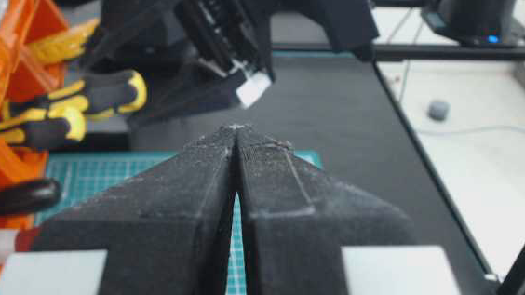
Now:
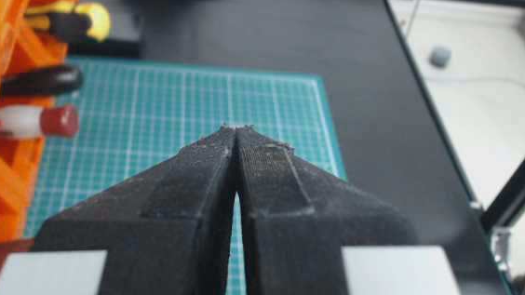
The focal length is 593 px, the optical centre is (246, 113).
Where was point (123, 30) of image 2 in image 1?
[109, 122]
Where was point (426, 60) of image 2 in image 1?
[425, 115]
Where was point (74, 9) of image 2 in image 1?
[48, 116]
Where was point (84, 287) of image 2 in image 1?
on the gripper
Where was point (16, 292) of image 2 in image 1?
on the gripper
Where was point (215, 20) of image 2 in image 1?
hidden
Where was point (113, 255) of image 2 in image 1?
on the gripper
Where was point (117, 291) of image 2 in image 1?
on the gripper
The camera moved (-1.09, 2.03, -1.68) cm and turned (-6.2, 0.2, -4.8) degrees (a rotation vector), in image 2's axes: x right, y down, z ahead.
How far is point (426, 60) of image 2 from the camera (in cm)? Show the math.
Match in image 1: (425, 115)
Lens distortion: small
Without the rotation = (425, 115) rotated by (6.2, -0.2, 4.8) degrees = (425, 66)
Disparity in y = 66 - 60 = 6 px, too small to triangulate
Estimated depth ~ 208.9 cm
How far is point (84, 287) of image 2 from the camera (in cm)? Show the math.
Match in image 1: it moves with the camera, so can't triangulate
Estimated depth ~ 6.5 cm
